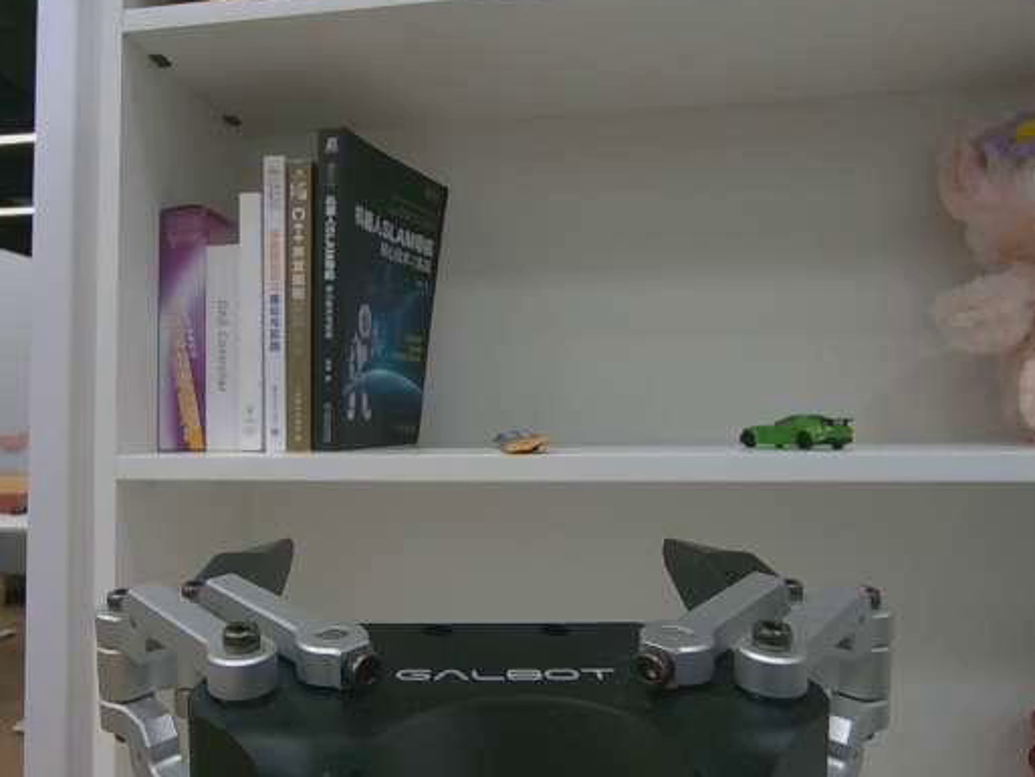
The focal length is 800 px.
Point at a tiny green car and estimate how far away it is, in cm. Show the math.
Location: (795, 430)
Edges: (743, 431), (852, 431)
Apparent size = 852 - 743 = 109 px
Actual size: about 7.4 cm
Depth = focal length * actual size / apparent size = 800 * 7.4 / 109 = 54.3 cm
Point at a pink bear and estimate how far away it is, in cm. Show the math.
Location: (1007, 180)
Edges: (1007, 124), (1007, 402)
Apparent size = 402 - 124 = 278 px
Actual size: about 22.9 cm
Depth = focal length * actual size / apparent size = 800 * 22.9 / 278 = 65.9 cm
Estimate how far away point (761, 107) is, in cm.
75.0
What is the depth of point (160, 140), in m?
0.67
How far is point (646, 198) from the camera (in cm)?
76.6
